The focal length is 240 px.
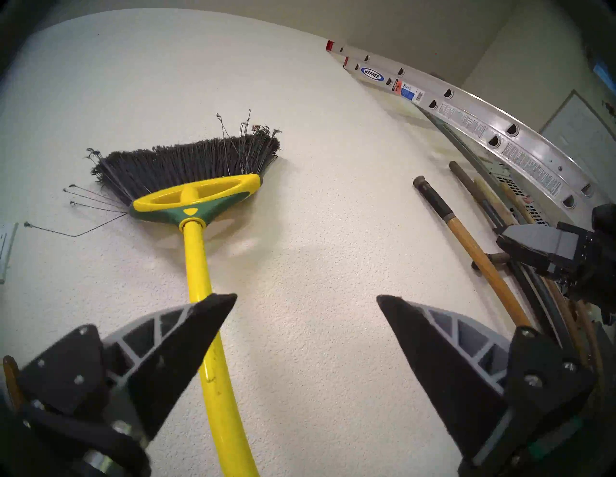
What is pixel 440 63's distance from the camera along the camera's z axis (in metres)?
2.27

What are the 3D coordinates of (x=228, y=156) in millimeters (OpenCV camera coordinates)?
(-155, -162, 459)

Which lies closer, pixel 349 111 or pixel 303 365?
pixel 303 365

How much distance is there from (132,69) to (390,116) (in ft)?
3.60

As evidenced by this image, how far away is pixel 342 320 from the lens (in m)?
0.39

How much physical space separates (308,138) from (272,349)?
59.4 centimetres

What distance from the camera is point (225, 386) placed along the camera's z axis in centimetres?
17.0

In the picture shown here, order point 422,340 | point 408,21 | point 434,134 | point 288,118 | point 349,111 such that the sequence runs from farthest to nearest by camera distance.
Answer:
point 408,21, point 434,134, point 349,111, point 288,118, point 422,340

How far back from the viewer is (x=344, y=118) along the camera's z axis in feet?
2.89

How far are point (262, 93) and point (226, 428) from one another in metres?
0.91

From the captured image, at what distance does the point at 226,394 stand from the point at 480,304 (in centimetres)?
62.7

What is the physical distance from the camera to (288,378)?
0.31 meters

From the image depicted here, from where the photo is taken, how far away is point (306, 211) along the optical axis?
1.685 feet

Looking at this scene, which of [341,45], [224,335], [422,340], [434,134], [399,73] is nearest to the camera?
[422,340]

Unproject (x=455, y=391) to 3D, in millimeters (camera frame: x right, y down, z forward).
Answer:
(45, 47, 62)

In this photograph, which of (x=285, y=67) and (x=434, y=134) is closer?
(x=285, y=67)

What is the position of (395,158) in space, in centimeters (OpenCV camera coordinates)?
(32.4, -28.6, 82.6)

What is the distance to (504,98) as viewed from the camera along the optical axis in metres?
2.12

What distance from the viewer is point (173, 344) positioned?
0.07m

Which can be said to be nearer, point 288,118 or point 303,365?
point 303,365

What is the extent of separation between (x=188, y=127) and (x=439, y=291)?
72.1 cm

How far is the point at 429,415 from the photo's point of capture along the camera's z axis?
33.9cm

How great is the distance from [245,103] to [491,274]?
852 millimetres
